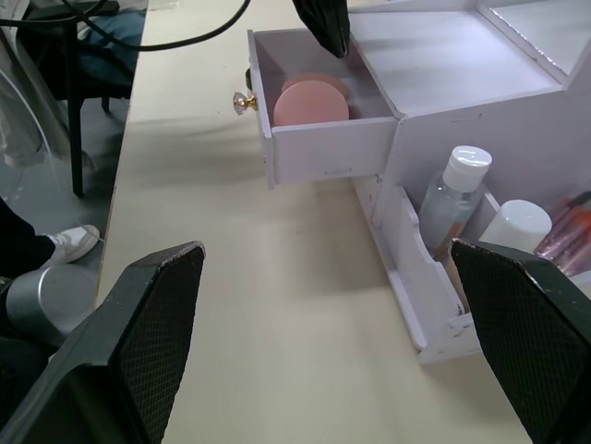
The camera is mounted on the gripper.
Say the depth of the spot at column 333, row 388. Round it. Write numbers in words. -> Twenty-four centimetres.
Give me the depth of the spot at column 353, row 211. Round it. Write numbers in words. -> Thirty-three centimetres.
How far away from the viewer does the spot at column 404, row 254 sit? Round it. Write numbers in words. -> Twenty-six centimetres.
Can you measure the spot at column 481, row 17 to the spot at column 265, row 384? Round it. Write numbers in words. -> Thirty-six centimetres.
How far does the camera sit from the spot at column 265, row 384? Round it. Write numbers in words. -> Twenty-four centimetres.
